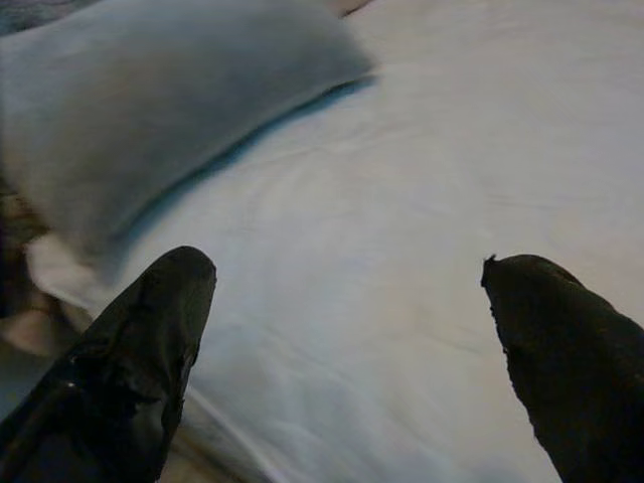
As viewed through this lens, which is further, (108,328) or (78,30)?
(78,30)

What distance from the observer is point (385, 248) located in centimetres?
30.5

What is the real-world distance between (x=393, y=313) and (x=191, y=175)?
24.9 centimetres

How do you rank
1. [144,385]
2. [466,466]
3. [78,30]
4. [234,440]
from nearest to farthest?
[144,385], [466,466], [234,440], [78,30]

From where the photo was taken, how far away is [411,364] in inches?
9.61

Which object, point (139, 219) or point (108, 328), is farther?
point (139, 219)

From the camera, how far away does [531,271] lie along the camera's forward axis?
87 mm

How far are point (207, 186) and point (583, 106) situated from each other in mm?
376

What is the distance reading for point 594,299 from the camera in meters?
0.075

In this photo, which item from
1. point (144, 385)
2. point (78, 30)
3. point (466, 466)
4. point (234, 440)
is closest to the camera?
point (144, 385)

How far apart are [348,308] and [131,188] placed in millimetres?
223

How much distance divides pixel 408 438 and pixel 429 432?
0.013 metres

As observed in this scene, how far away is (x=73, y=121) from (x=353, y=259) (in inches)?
10.52

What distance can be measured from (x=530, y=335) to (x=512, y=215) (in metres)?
0.243

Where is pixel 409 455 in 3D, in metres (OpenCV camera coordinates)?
(0.051, 0.119, 0.222)

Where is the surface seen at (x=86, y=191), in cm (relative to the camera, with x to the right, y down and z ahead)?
(-19.9, -4.2, 34.6)

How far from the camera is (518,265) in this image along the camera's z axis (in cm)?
9.2

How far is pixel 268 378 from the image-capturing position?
0.931 ft

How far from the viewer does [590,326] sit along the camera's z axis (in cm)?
6.8

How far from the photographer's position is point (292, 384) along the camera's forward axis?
0.891ft

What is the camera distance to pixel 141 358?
65mm

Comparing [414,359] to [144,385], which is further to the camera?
[414,359]

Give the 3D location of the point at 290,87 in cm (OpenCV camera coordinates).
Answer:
(-3.0, -16.6, 43.4)
